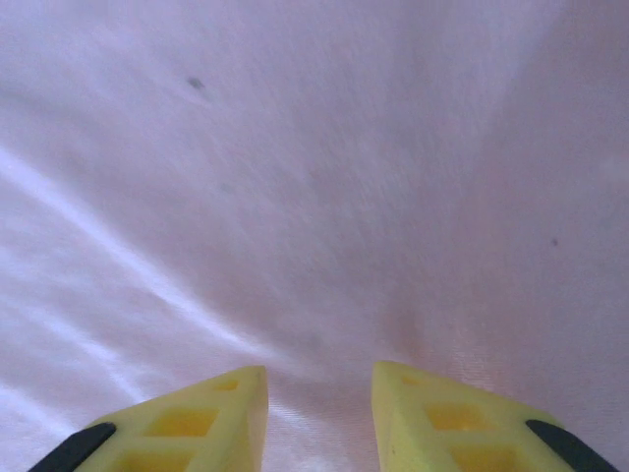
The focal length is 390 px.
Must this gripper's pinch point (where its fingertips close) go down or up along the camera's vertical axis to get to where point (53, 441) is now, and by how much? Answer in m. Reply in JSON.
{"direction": "down", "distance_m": 0.045}

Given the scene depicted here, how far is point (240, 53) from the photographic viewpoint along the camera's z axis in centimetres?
9.4

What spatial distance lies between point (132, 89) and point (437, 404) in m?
0.11

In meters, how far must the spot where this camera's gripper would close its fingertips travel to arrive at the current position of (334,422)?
0.04

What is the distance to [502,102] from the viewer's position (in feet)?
0.28

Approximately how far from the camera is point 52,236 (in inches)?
4.84

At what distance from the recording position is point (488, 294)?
9.8 cm

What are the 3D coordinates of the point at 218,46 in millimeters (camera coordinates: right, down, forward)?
(-24, -47, 95)

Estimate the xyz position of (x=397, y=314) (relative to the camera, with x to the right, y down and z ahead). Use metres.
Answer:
(0.022, 0.021, 0.105)

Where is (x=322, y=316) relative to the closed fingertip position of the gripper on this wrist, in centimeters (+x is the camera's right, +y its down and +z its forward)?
(0.1, -1.3, 1.7)

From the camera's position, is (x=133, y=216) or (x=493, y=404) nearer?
(x=493, y=404)

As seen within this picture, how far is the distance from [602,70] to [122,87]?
0.12 meters

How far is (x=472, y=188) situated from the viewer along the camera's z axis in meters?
0.09

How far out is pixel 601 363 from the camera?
0.10 meters

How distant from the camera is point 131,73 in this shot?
0.334 feet

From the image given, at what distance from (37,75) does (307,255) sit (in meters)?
0.09

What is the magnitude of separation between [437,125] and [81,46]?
9.6cm

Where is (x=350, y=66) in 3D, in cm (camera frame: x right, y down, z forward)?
(0.8, -4.0, 9.0)

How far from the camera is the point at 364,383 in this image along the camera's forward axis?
0.11m

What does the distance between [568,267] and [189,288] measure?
10.3 cm

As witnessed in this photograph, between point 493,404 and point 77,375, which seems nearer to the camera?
point 493,404

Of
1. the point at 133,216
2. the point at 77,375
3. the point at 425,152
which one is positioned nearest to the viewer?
the point at 425,152

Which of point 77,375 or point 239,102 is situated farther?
point 77,375

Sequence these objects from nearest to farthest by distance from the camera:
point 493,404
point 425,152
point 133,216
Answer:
point 493,404
point 425,152
point 133,216

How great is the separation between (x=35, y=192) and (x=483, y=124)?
131mm

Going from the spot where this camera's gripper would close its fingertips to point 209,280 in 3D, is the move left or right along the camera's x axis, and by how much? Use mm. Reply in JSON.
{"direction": "left", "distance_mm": 33}

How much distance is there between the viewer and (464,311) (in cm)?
10.1
